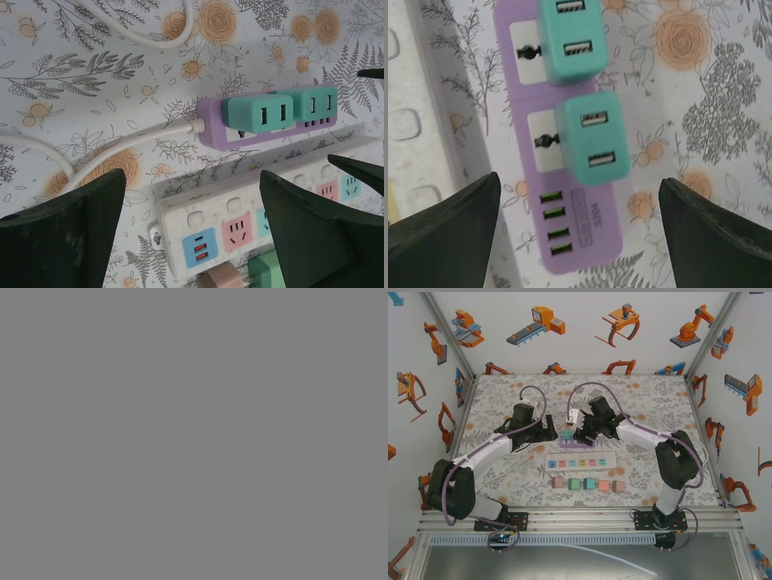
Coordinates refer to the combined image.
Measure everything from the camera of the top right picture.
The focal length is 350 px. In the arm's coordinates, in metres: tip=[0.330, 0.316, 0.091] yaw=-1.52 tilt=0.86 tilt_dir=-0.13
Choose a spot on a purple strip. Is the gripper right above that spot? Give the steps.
Purple strip: pixel (574, 251)
Going straight down, the gripper lands at: (577, 182)
Offset right in the image ≈ 0.007 m
Offset up in the image ≈ -0.047 m
Image right, in the arm's axes = (cos(yaw), sin(yaw)) = (cos(-1.52), sin(-1.52)) = (0.051, -0.999)
Image up, in the arm's axes = (-sin(yaw), cos(yaw)) = (0.999, 0.051)
Move = offset right × image right + offset up × image up = 0.007 × (0.051, -0.999) + (-0.047) × (0.999, 0.051) = (-0.047, -0.009) m
New position = tip + move = (0.330, 0.316) + (-0.047, -0.009) = (0.283, 0.307) m
Length of the move = √((-0.047)² + (-0.009)²) = 0.048 m
Lined up (within 0.02 m)? 0.048 ≥ 0.02, so no
